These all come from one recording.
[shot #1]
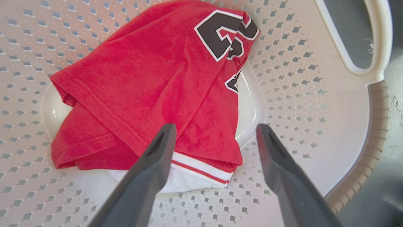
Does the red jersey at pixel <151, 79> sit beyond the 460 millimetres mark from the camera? no
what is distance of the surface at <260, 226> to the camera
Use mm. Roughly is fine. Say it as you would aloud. one hundred thirty-four millimetres
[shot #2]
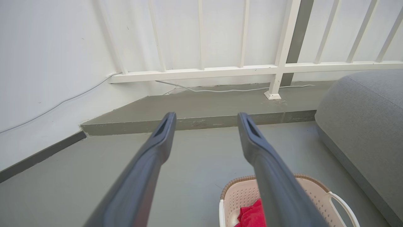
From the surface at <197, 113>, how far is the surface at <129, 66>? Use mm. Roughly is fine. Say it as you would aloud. four hundred seventeen millimetres
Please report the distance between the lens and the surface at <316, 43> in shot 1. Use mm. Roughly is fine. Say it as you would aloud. one hundred fifty-five millimetres
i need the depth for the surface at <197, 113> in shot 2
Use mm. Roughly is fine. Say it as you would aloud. seven hundred sixty-four millimetres
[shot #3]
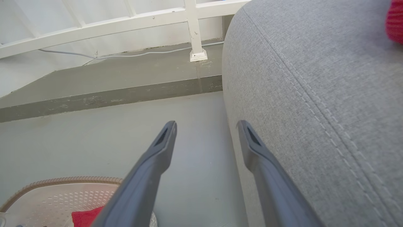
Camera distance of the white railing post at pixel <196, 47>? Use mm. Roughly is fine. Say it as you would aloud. five hundred ninety-eight millimetres
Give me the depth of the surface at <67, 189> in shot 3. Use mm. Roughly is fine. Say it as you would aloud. two hundred ninety-one millimetres
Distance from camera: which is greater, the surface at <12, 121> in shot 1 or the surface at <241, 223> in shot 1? the surface at <12, 121> in shot 1
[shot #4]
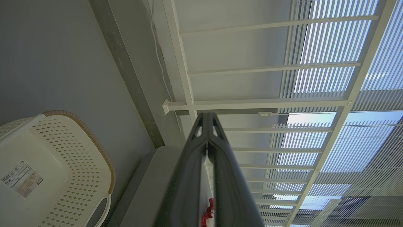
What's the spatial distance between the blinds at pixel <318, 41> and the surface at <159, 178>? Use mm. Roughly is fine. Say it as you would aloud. nine hundred eighty-nine millimetres
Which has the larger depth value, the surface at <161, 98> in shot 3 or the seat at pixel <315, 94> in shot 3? the surface at <161, 98> in shot 3
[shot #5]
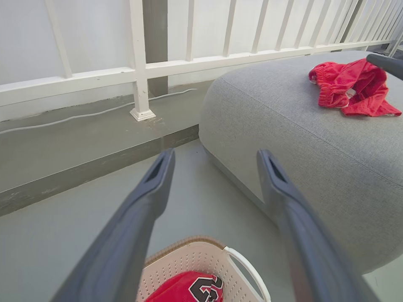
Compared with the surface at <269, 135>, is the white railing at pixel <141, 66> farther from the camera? yes
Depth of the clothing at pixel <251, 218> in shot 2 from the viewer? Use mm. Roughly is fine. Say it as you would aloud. four hundred ten millimetres
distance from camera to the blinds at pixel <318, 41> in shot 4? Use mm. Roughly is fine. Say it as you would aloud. seven hundred fifty-three millimetres
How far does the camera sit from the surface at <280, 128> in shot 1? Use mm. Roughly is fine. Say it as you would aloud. two hundred six millimetres
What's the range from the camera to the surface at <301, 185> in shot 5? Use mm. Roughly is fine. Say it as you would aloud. three hundred eighty-seven millimetres
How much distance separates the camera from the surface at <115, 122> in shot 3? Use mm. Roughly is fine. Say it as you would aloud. five hundred fifty-two millimetres
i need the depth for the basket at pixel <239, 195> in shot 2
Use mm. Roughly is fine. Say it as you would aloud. four hundred forty millimetres
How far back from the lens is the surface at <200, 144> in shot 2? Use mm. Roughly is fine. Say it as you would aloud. six hundred ninety-nine millimetres
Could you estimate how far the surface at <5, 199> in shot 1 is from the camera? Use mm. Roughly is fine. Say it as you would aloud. one hundred forty-eight millimetres
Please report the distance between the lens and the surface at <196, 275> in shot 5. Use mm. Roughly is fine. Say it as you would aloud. four hundred eleven millimetres
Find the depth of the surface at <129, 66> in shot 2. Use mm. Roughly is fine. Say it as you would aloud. seven hundred seventy-three millimetres
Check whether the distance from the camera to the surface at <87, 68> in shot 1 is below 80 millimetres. no
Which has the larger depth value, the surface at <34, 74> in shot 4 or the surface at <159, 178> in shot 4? the surface at <159, 178> in shot 4
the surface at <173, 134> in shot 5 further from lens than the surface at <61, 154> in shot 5 yes
